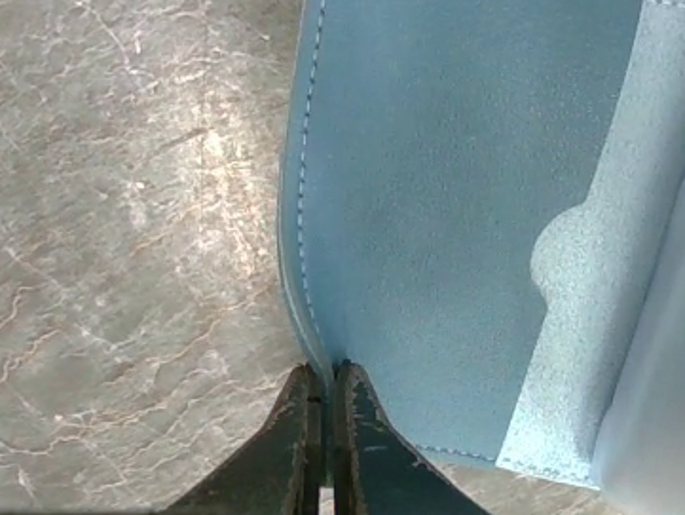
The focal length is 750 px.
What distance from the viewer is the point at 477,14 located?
14.0 cm

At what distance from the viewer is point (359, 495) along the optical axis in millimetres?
84

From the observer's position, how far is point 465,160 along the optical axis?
0.484 feet

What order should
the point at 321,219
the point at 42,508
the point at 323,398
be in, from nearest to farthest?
1. the point at 323,398
2. the point at 321,219
3. the point at 42,508

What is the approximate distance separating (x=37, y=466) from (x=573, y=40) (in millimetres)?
153

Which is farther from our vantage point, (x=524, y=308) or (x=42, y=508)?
(x=42, y=508)

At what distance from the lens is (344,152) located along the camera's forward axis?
14.9 cm

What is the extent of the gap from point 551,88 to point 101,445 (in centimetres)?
12.7

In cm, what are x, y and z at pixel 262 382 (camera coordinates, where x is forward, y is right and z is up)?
(16.6, -1.8, -2.8)

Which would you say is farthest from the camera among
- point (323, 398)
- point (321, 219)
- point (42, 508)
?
point (42, 508)

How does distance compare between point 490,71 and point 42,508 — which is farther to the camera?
point 42,508

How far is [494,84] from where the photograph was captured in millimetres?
143

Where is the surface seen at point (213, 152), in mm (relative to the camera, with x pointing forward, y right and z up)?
(152, -26, 21)

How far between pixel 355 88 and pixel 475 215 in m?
0.03

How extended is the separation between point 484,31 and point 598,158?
33 mm

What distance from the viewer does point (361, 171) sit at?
14.9cm

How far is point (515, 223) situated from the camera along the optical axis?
15.0 cm

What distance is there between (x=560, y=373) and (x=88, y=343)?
104 millimetres

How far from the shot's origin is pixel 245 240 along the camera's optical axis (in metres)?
0.16

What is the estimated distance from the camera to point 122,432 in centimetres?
17.2

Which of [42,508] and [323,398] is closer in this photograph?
[323,398]

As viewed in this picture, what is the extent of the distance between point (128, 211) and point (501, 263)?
0.08m

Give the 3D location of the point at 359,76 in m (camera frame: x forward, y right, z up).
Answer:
(0.145, 0.003, 0.035)
